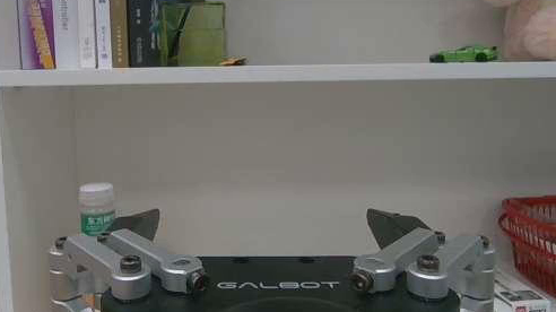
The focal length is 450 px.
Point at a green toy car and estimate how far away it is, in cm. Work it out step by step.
Location: (463, 53)
Opposite edges: (432, 54), (497, 54)
Span in the image = 497 - 432 = 65 px
Actual span ≈ 7.5 cm
Distance = focal length * actual span / span in the image = 450 * 7.5 / 65 = 51.9 cm
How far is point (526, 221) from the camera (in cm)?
66.8
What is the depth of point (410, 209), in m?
0.67
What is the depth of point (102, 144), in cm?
73.8
